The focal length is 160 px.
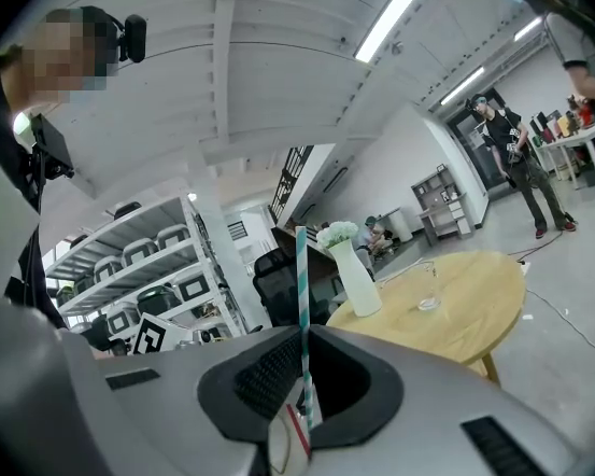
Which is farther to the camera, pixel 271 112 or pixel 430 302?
pixel 271 112

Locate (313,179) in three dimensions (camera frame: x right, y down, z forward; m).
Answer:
(0.412, -1.533, 4.114)

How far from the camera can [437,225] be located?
2.810m

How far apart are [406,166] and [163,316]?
452.4cm

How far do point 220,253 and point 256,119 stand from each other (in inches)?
75.47

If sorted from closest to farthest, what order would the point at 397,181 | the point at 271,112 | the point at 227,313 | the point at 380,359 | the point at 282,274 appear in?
the point at 380,359
the point at 227,313
the point at 282,274
the point at 271,112
the point at 397,181

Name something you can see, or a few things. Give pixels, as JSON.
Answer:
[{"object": "straw", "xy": [301, 284]}]

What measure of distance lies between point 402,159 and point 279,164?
4.142 metres

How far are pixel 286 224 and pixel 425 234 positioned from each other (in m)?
5.028

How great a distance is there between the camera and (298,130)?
2.463 metres

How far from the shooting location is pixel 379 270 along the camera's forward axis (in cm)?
228.4

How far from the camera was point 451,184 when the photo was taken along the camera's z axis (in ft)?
7.439

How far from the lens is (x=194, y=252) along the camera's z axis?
1.372 m

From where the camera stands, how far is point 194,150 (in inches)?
72.21

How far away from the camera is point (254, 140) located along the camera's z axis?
218.4 centimetres

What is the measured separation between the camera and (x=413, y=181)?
9.748 feet

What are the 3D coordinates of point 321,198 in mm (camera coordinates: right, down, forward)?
(851, -1432, 5792)

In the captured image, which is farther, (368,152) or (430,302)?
(368,152)
